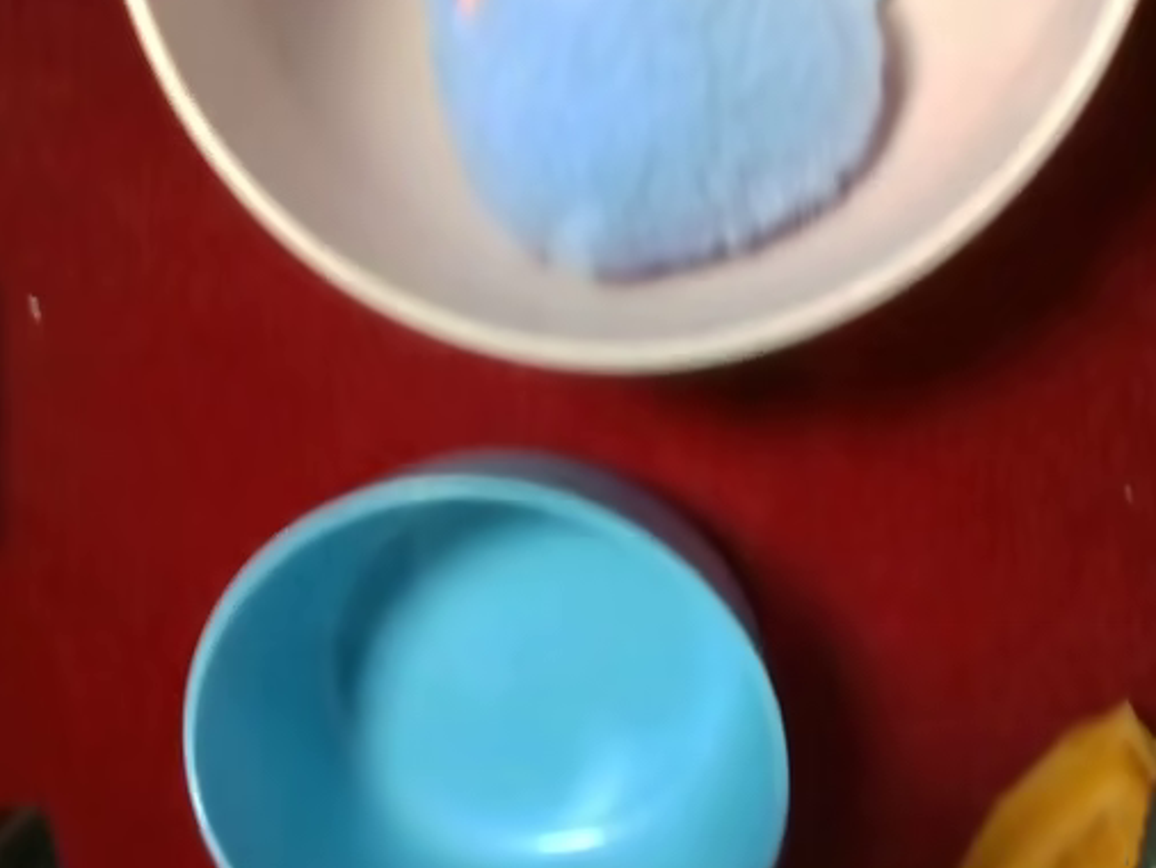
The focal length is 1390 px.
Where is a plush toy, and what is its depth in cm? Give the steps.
Location: (647, 131)
Edge pixels: (455, 133), (876, 133)
Size in the image = 876 - 455 = 421 px
Physical size: about 6.7 cm
Distance from the camera = focal length * physical size / size in the image = 1390 * 6.7 / 421 = 22.1 cm
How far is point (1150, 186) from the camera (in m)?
0.263
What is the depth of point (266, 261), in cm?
28.9
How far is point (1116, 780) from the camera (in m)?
0.270
